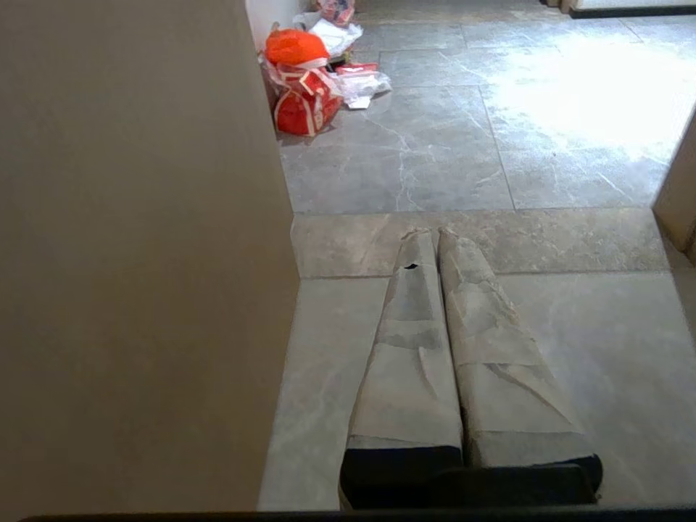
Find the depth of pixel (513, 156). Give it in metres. Maybe 1.46 m.
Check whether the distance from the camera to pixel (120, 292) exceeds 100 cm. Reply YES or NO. NO
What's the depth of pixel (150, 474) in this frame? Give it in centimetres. Approximately 48 cm.
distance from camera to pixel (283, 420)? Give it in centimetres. Close to 89 cm.
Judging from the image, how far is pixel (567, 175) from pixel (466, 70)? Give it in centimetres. That's roughly 83 cm.
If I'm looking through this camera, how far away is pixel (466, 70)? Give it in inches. The camera is 77 in from pixel (466, 70).
